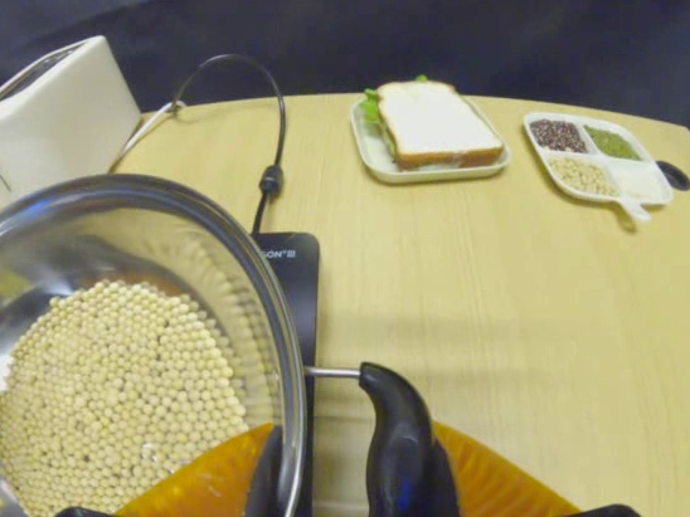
Camera distance of the spot at (334, 115)? -> 46.0 centimeters
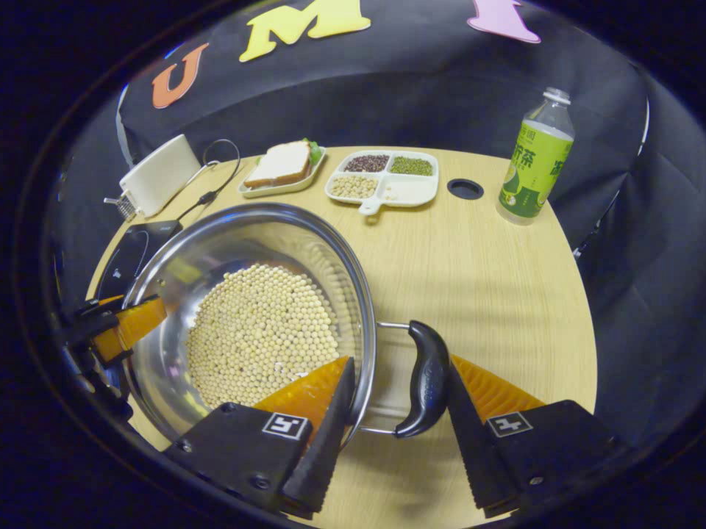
Camera distance of the spot at (488, 181)? -> 32.0 centimeters
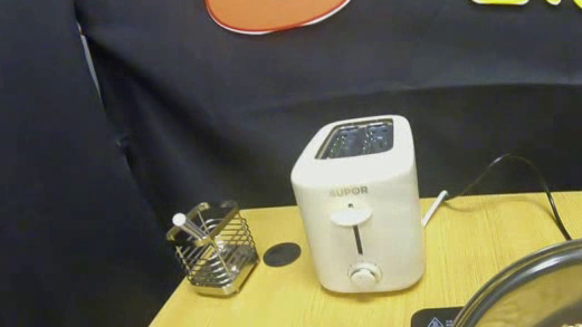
Camera distance of the spot at (135, 134)? -> 66.5 centimeters
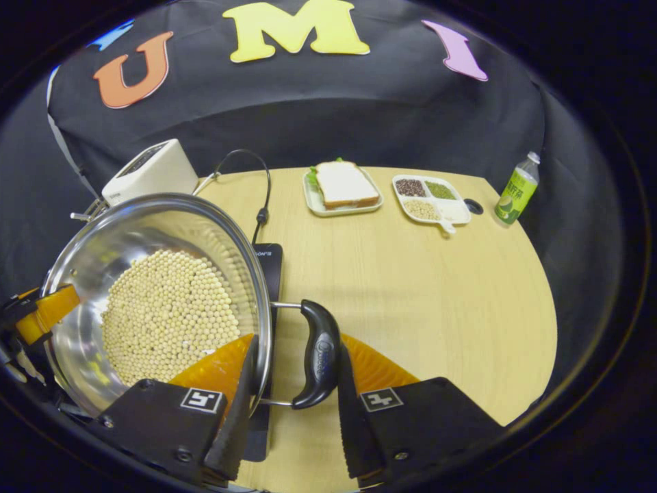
Camera distance of the spot at (403, 307)? -> 29.8 centimeters
